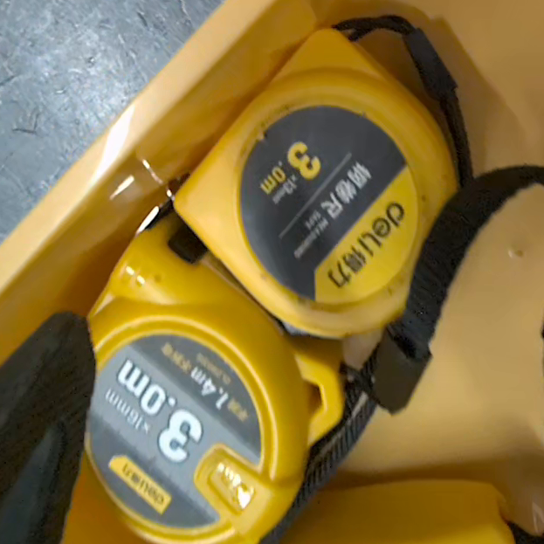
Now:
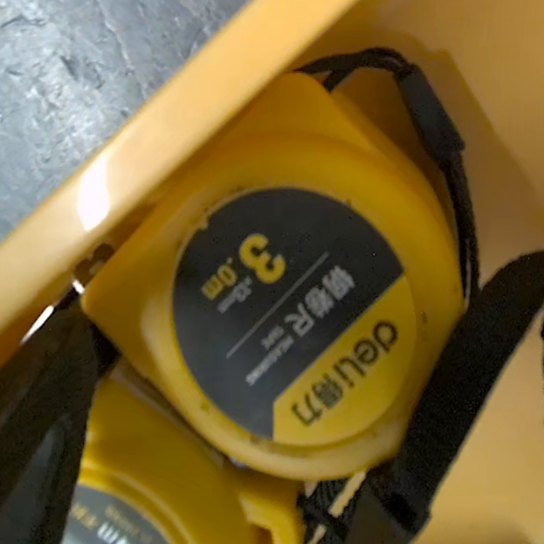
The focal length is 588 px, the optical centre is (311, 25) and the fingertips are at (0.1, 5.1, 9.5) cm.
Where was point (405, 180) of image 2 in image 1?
[406, 100]
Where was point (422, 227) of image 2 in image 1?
[420, 133]
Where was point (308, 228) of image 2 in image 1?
[336, 136]
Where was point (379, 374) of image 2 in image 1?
[391, 243]
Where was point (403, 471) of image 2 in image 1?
[410, 316]
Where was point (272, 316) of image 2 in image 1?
[312, 204]
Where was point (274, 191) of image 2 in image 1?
[311, 109]
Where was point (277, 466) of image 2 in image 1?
[318, 322]
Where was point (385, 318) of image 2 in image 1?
[394, 200]
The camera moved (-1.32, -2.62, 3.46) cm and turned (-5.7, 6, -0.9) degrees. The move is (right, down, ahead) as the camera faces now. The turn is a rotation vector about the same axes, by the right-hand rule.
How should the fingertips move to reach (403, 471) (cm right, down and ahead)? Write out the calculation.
Same point in image 1: (410, 316)
Lens distortion: small
Without the rotation = (410, 316) rotated by (5.7, -6, 0.9) degrees = (341, 245)
Disparity in y = 245 − 471 = -226 px
Pixels from centre = 245 − 25 = 220 px
Depth = (focal length × move down − pixels from centre × move ahead) ÷ disparity = (588 × (-2.62) − 220 × 3.46) ÷ (-226) = (-1540.56 − 761.2) ÷ (-226) = -2301.76 ÷ (-226) = 10.2 cm
Right of the camera ≈ 1.6 cm
Down from the camera ≈ 7.2 cm
Offset = (right, down, depth) − fingertips = (1.6, 7.2, 10.2) − (0.1, 5.1, 9.5) = (1.5, 2.1, 0.7) cm
Between the fingers? no
